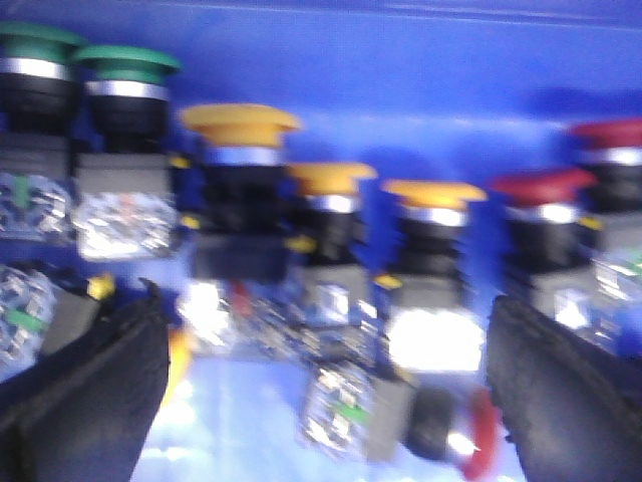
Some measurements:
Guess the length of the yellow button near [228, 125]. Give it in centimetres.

3.9

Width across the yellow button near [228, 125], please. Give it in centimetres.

1.3

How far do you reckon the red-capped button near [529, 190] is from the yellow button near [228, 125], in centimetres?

11.9

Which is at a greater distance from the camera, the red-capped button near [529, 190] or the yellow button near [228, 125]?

red-capped button

